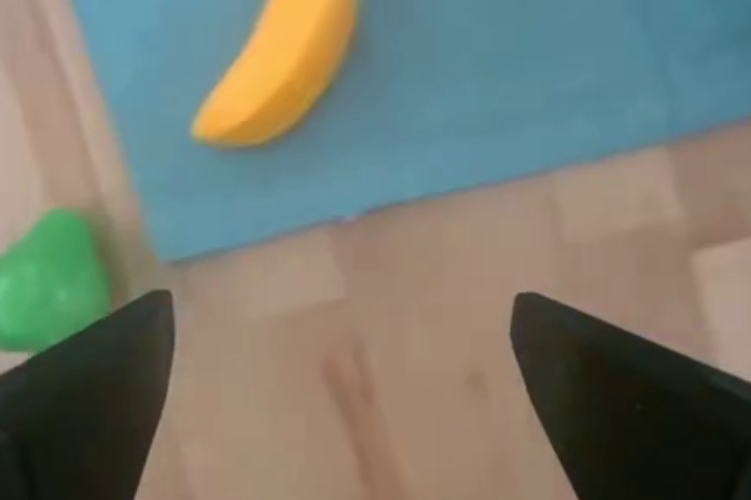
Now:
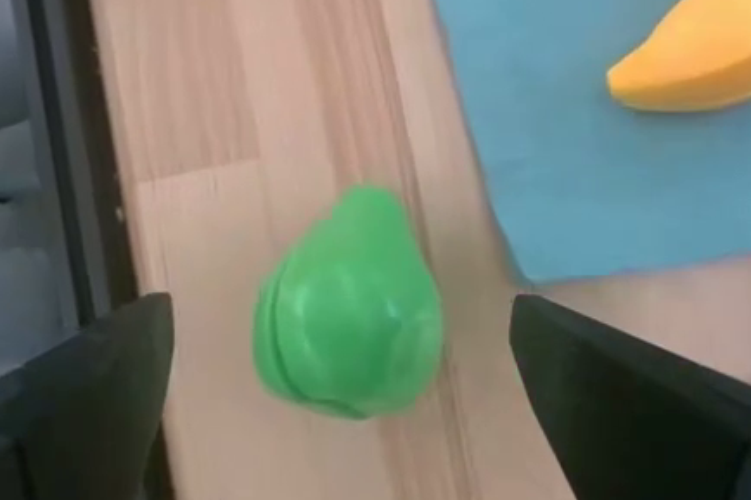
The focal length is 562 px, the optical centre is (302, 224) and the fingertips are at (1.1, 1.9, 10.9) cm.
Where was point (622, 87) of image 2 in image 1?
[201, 135]
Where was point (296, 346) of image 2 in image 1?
out of view
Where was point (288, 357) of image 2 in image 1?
out of view
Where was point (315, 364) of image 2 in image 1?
[8, 328]
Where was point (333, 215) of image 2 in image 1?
[32, 228]
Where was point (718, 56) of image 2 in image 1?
[244, 110]
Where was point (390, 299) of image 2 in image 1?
[56, 282]
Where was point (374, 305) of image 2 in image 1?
[46, 287]
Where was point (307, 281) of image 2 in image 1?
[6, 274]
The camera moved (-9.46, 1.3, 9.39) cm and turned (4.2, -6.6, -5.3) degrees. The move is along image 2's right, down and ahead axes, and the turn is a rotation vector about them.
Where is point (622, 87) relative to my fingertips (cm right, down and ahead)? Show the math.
Same point in image 1: (201, 135)
Lens distortion: small
Without the rotation = (201, 135) rotated by (-4.2, 6.6, 5.3) degrees = (274, 172)
Disparity in x = 274 - 622 = -348 px
Pixels from centre = 274 - 302 = -28 px
Depth = (focal length × move right - pixels from centre × move ahead) / disparity = (562 × (-9.46) - (-28) × 9.39) / (-348) = (-5316.52 - (-262.92)) / (-348) = -5053.6 / (-348) = 14.5 cm
Right of the camera = (x - centre x) × depth / focal length = (622 - 302) × 14.5 / 562 = 8.3 cm
Down from the camera = (y - centre y) × depth / focal length = (87 - 224) × 14.5 / 562 = -3.5 cm
From the fingertips = (right, down, depth) - fingertips = (8.3, -3.5, 14.5) - (1.1, 1.9, 10.9) = (7.2, -5.4, 3.6) cm
Between the fingers? no
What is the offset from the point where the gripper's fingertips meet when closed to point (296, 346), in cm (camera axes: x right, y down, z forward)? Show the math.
Same point in image 1: out of view, so can't triangulate
Depth by eye ≈ 12.9 cm
Right of the camera = (x - centre x) × depth / focal length = (296 - 302) × 12.9 / 562 = -0.1 cm
Down from the camera = (y - centre y) × depth / focal length = (346 - 224) × 12.9 / 562 = 2.8 cm
From the fingertips = (right, down, depth) - fingertips = (-0.1, 2.8, 12.9) - (1.1, 1.9, 10.9) = (-1.2, 0.9, 2.0) cm
Between the fingers? no
